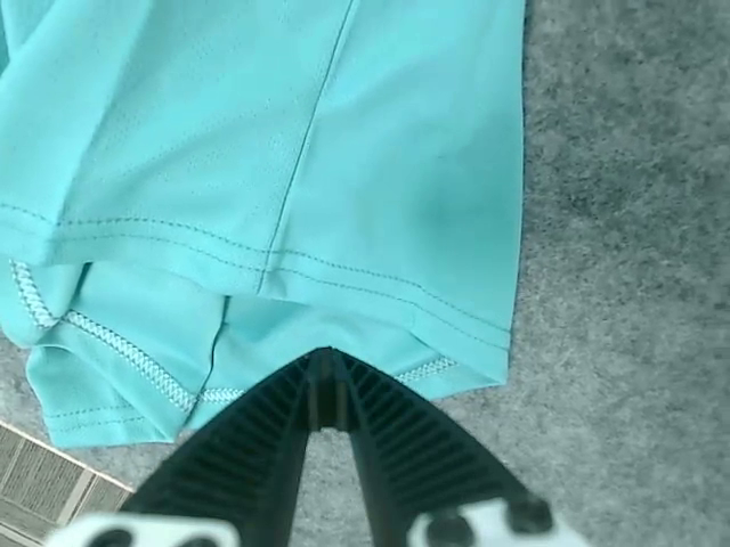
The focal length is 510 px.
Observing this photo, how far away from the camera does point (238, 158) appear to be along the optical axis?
144 millimetres

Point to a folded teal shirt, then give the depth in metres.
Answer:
(284, 161), 0.148 metres

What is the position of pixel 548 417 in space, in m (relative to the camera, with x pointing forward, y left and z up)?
(0.204, -0.073, -0.056)

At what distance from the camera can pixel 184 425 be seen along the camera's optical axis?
0.206 m

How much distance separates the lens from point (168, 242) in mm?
155

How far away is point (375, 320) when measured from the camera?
0.190m

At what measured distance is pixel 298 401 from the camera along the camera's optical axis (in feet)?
0.354

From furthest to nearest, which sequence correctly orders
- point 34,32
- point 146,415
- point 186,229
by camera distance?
point 146,415 → point 186,229 → point 34,32

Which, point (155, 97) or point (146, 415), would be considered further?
point (146, 415)

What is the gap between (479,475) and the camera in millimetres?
88

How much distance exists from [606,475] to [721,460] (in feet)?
0.149

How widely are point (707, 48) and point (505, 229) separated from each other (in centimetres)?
8.2

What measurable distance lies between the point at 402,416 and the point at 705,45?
15.2 cm

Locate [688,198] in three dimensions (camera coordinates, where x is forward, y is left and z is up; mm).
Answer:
(175, -110, 26)

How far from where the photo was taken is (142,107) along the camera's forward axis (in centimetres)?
12.7

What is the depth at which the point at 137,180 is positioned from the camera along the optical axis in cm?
13.9

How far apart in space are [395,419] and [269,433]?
2.5cm

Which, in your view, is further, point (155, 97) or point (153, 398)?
point (153, 398)
